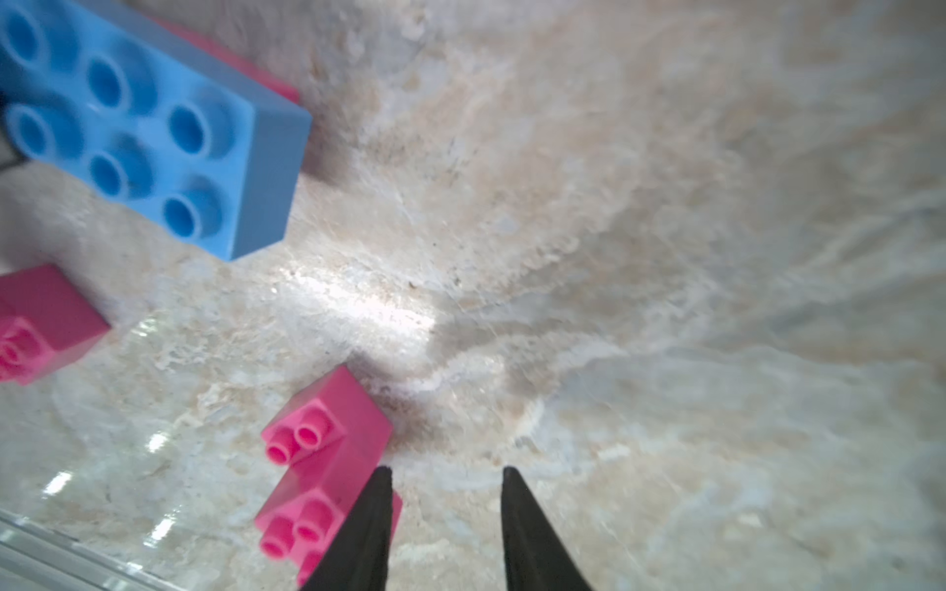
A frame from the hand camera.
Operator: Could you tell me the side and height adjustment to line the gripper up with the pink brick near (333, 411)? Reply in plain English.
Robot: Shift it 4.0 centimeters to the left and 0.8 centimeters up.
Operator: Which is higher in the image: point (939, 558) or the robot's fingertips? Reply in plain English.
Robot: The robot's fingertips are higher in the image.
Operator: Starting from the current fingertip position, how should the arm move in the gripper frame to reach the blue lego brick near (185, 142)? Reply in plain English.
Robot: Looks like 5.0 centimeters to the left, 8.4 centimeters up and 0.4 centimeters forward.
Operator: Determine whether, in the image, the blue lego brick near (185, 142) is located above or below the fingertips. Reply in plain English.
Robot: The blue lego brick near (185, 142) appears above the fingertips in the image.
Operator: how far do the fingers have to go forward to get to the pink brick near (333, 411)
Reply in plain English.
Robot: Around 1.9 centimeters forward.
